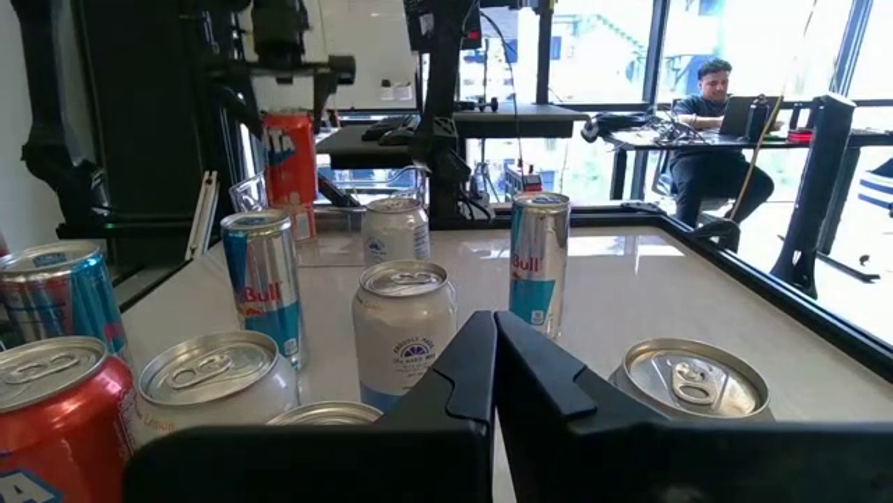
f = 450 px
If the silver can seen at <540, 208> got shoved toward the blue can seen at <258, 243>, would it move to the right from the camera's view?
no

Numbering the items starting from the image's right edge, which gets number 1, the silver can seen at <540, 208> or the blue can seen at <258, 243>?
the silver can

